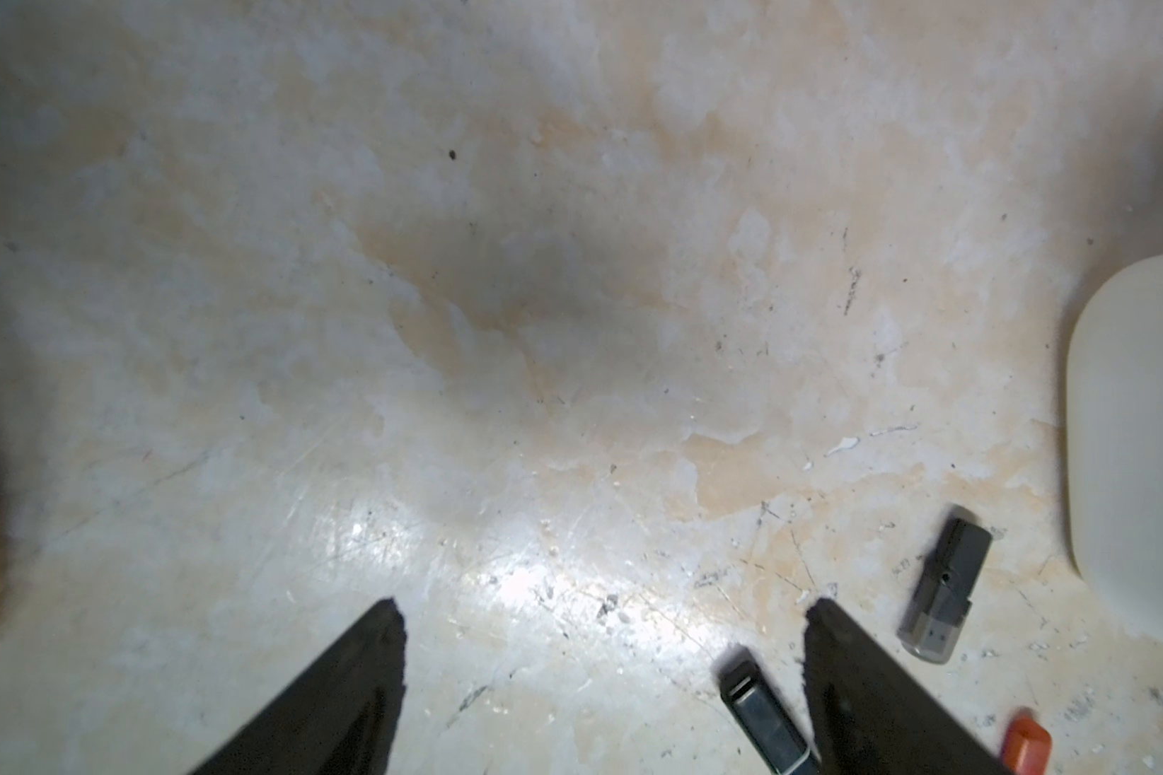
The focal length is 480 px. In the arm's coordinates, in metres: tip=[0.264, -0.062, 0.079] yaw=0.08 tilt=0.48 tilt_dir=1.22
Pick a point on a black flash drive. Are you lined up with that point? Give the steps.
Black flash drive: pixel (934, 617)
Going straight down, the gripper lands at: (581, 502)
Offset right in the picture ~ 0.137 m
Offset up in the picture ~ -0.051 m
Picture right, in the arm's axes = (cos(yaw), sin(yaw)) = (cos(0.08), sin(0.08)) = (0.997, 0.080)
Picture up, in the arm's axes = (-sin(yaw), cos(yaw)) = (-0.080, 0.997)
Move = offset right * picture right + offset up * picture up = 0.137 * (0.997, 0.080) + (-0.051) * (-0.080, 0.997) = (0.141, -0.040) m
Goal = tip + move = (0.264, -0.062) + (0.141, -0.040) = (0.405, -0.102) m
Length of the move = sqrt(0.141**2 + (-0.040)**2) = 0.147 m
Lined up (within 0.02 m)? 0.147 >= 0.02, so no
